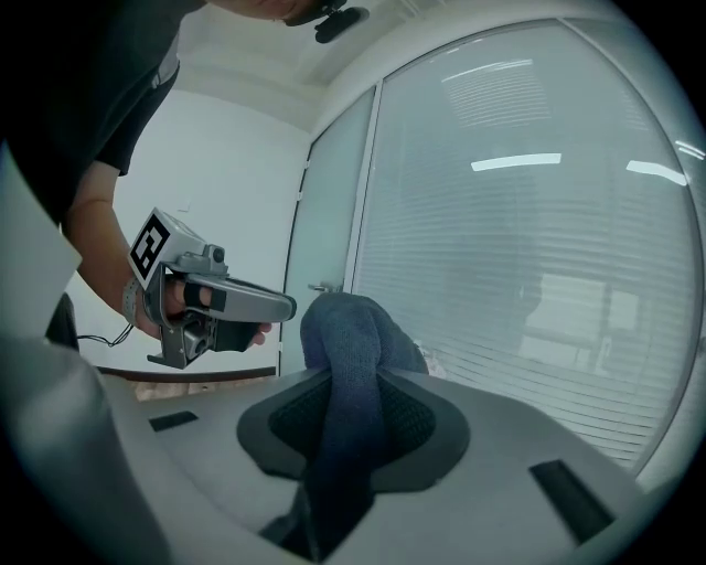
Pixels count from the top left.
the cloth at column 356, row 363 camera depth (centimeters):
9.4
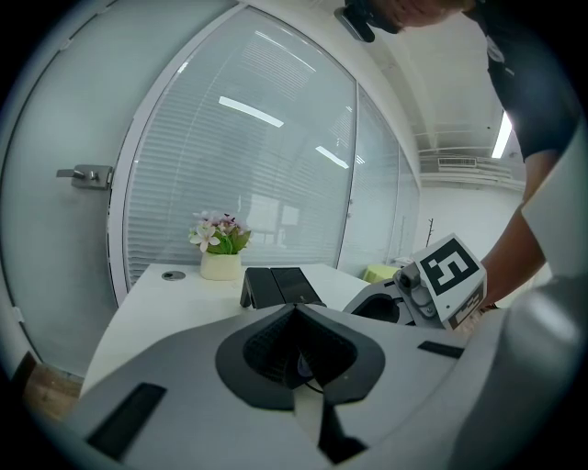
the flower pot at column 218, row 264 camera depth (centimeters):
35.4
